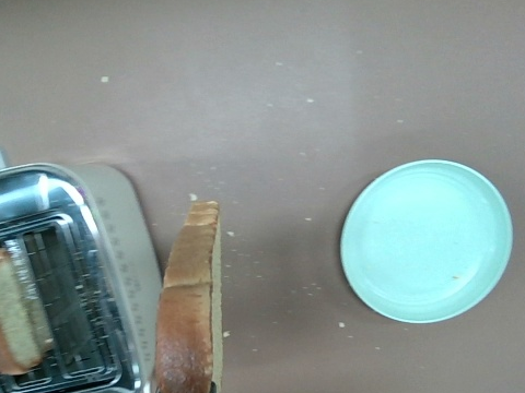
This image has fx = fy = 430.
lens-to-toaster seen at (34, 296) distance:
15in
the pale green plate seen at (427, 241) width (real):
8in
